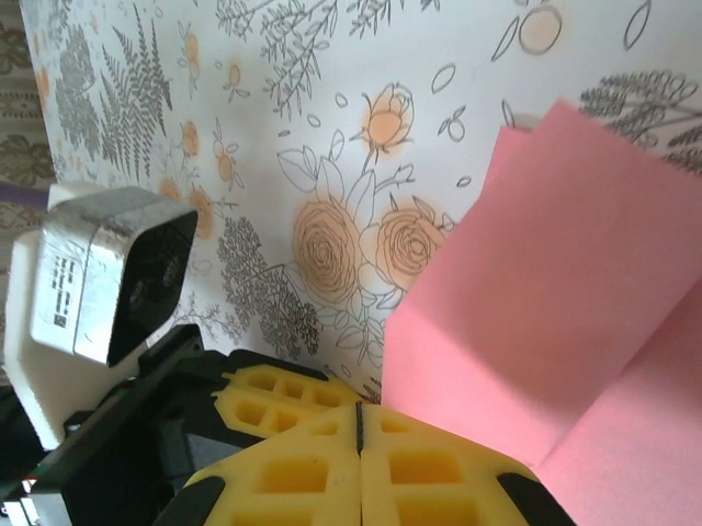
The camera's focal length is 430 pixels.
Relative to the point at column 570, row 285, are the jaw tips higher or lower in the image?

lower

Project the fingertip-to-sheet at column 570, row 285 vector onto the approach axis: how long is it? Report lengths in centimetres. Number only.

1.2

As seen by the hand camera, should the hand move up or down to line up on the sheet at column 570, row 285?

up

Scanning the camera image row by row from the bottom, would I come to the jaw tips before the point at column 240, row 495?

no

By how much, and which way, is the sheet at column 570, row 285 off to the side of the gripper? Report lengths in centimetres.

4.6 to the right

